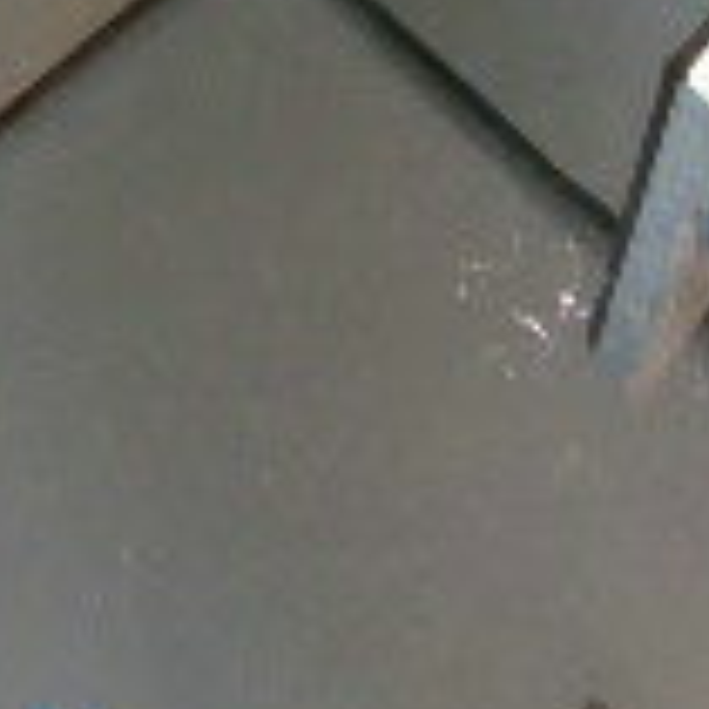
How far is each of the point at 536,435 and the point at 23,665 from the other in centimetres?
15.8

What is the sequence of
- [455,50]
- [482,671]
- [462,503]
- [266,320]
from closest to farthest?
[482,671]
[462,503]
[266,320]
[455,50]

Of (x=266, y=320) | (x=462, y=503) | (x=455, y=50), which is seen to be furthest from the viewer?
(x=455, y=50)

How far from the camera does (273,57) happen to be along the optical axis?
0.395 metres

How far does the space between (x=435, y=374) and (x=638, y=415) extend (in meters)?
0.063

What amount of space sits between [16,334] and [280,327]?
0.085 m

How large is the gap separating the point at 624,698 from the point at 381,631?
2.64 inches

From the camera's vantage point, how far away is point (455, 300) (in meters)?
0.348

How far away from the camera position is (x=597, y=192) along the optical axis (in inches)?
14.08

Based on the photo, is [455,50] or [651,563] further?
[455,50]

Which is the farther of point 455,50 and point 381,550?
point 455,50

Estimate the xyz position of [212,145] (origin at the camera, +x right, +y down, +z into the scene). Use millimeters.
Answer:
(-51, -56, 375)

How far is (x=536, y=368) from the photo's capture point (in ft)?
1.109

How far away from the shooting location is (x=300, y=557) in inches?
12.10

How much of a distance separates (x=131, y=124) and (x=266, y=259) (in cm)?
6.9

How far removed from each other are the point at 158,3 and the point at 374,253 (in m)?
0.124

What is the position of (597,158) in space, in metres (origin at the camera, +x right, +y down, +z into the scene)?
(0.082, -0.050, 0.358)

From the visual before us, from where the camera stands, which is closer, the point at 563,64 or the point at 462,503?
the point at 462,503

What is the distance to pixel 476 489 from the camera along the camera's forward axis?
0.319 m

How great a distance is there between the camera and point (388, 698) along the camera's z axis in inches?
11.42

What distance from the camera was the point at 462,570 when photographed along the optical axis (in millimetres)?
307

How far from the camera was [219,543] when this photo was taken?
0.308 metres

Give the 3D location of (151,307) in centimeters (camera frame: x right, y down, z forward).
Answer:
(-6.6, -1.2, 34.3)
